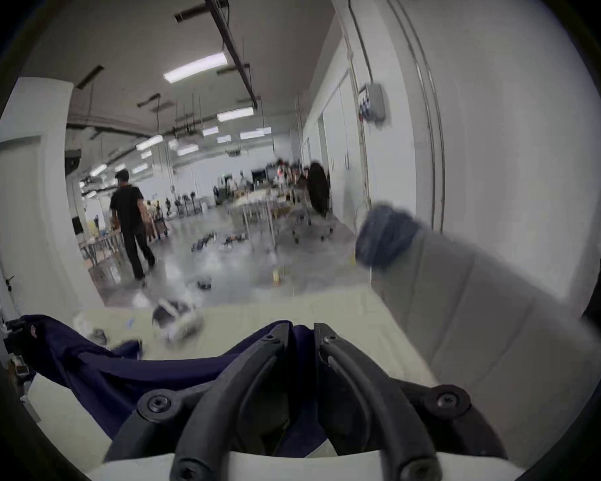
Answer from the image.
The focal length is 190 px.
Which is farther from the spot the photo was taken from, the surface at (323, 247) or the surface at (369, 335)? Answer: surface at (323, 247)
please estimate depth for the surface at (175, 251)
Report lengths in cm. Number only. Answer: 313
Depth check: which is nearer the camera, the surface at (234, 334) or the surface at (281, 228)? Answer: surface at (234, 334)
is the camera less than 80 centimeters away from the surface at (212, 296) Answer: no
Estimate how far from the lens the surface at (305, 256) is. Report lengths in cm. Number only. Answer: 234
